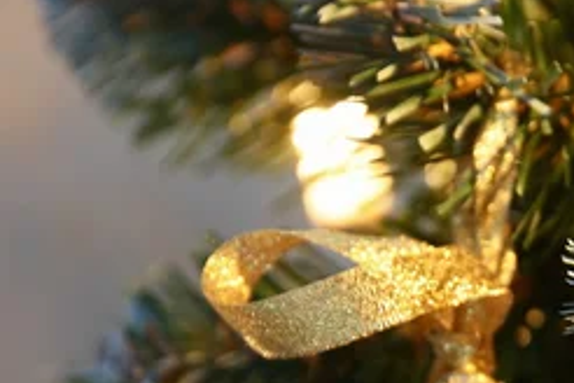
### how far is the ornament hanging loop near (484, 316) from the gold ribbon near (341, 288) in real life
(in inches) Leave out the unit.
1.2

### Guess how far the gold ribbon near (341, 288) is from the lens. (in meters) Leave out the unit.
0.353

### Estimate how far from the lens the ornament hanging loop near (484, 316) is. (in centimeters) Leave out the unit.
37.3

